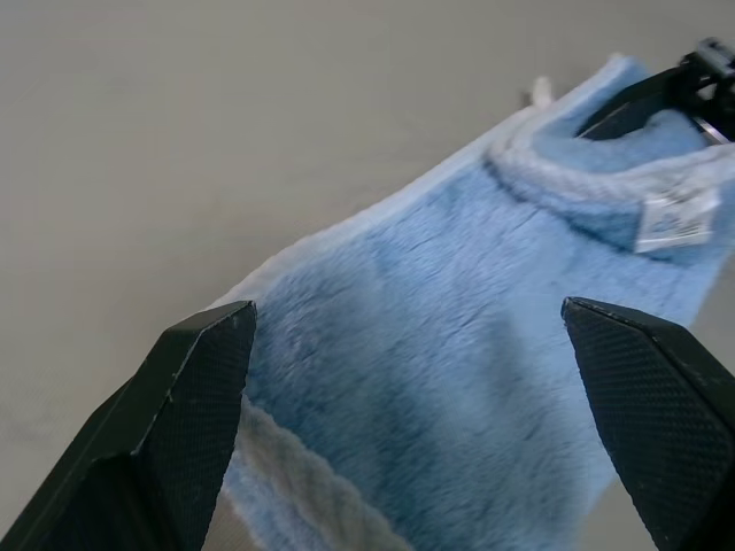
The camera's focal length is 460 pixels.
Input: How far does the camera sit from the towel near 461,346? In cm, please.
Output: 13.1 cm, roughly.
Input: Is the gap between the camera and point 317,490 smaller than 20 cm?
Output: yep
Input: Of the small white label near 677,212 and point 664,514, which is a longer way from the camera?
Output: The small white label near 677,212 is further.
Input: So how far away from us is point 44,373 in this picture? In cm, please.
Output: The depth is 12.5 cm.
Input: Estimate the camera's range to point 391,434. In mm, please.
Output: 111 mm or so.
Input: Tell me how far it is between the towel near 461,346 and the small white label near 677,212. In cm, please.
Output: About 9.8 cm apart.
